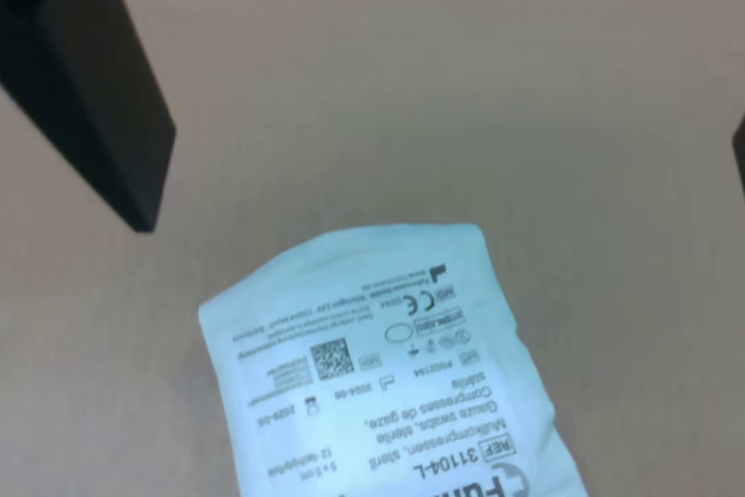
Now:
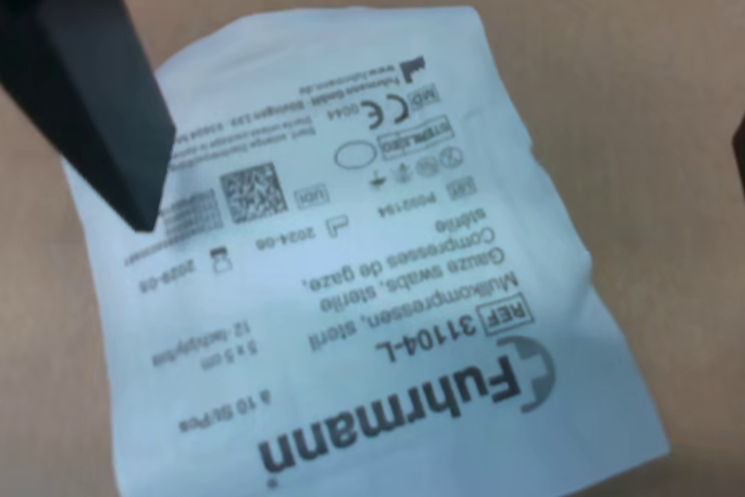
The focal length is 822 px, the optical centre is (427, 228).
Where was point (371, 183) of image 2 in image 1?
[409, 353]
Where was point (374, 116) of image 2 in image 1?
[411, 306]
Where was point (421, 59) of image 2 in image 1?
[443, 266]
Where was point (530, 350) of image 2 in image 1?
[513, 473]
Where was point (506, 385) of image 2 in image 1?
[497, 496]
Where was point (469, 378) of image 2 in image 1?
[473, 490]
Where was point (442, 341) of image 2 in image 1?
[456, 465]
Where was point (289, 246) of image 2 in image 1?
[355, 396]
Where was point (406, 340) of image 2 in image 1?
[432, 463]
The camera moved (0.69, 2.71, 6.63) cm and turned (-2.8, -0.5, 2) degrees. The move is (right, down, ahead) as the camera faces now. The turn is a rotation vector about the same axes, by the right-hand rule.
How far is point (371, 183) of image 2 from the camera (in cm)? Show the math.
In image 1: (409, 353)
Lens distortion: small
With the camera's turn undone = (409, 353) rotated by (2.8, 0.5, -2) degrees = (420, 313)
Disparity in y = 313 - 183 = 130 px
Pixels from centre = 313 - 228 = 85 px
Depth = (focal length × move down - pixels from centre × move ahead) / disparity = (822 × 2.71 - 85 × 6.63) / 130 = (2227.62 - 563.55) / 130 = 1664.07 / 130 = 12.8 cm
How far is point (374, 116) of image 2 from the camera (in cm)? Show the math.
In image 1: (411, 306)
Lens distortion: small
With the camera's turn undone = (411, 306) rotated by (2.8, 0.5, -2) degrees = (420, 266)
Disparity in y = 266 - 116 = 150 px
Pixels from centre = 266 - 228 = 38 px
Depth = (focal length × move down - pixels from centre × move ahead) / disparity = (822 × 2.71 - 38 × 6.63) / 150 = (2227.62 - 251.94) / 150 = 1975.68 / 150 = 13.2 cm
